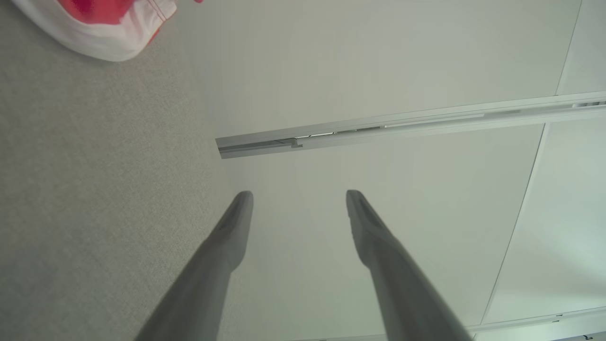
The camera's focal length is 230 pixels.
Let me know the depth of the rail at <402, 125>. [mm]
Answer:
Approximately 678 millimeters
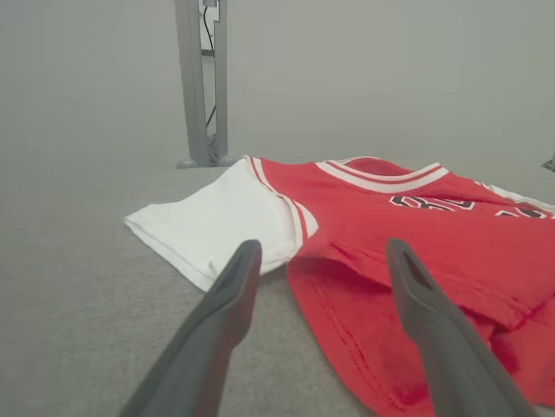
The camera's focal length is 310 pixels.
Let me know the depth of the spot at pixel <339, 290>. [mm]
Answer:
Approximately 174 millimeters
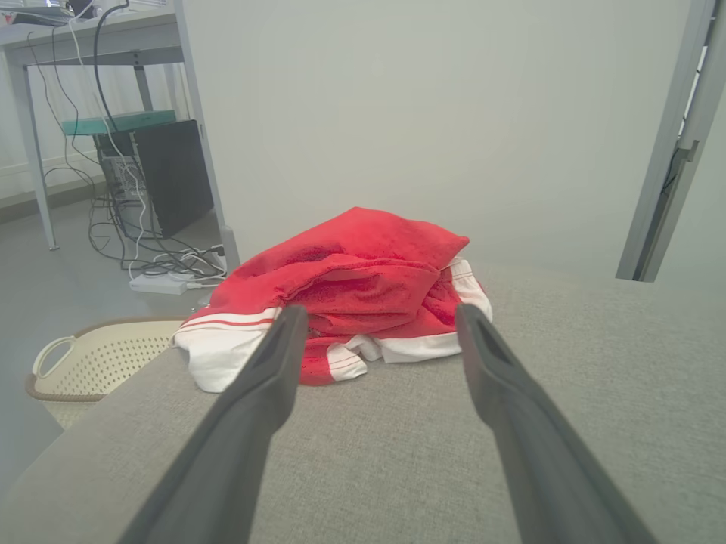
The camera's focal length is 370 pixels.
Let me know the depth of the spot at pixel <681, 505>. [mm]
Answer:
Approximately 175 millimeters
